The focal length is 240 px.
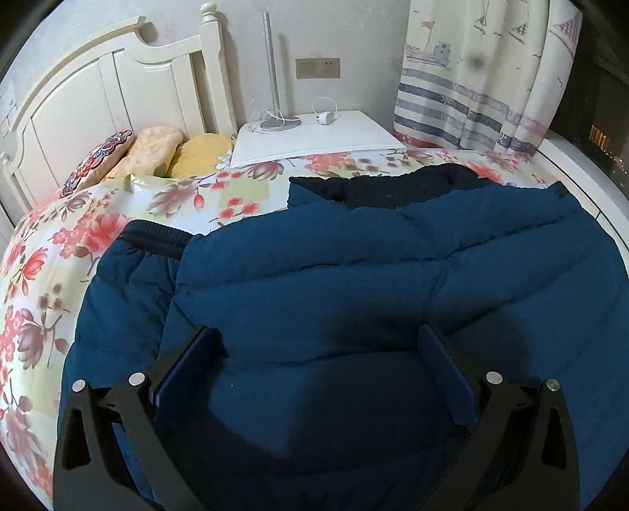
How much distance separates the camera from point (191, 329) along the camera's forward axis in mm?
104

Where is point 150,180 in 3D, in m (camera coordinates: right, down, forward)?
(-0.256, -0.124, 0.296)

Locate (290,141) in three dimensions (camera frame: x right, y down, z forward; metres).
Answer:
(-0.079, -0.367, 0.686)

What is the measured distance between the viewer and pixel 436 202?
14.5cm

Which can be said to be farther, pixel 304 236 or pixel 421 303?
pixel 304 236

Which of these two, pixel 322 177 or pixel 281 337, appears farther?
pixel 322 177

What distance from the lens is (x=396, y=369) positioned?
9.3 centimetres

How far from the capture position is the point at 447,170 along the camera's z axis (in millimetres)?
224

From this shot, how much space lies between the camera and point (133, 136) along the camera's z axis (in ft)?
2.004

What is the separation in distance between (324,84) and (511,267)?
39.46 inches

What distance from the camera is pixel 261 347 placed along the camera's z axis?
0.101 m

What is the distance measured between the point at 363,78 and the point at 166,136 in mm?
814

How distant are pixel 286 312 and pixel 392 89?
1.128 metres

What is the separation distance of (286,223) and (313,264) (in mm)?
30

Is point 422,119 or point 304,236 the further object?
point 422,119

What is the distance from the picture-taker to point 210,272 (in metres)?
0.121

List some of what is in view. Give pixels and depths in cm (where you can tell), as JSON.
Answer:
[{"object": "white nightstand", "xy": [315, 134], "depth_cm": 71.6}, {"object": "white headboard", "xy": [98, 98]}, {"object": "floral bedspread", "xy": [59, 252]}, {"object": "striped curtain", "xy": [480, 79]}, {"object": "large dark blue quilted jacket", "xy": [354, 283], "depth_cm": 11.1}]

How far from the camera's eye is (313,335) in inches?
3.95
